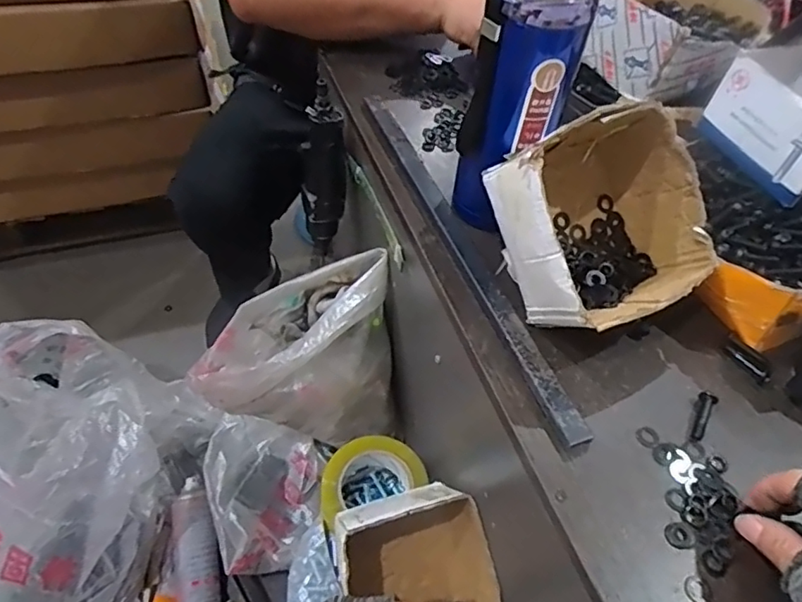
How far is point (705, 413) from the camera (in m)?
0.396
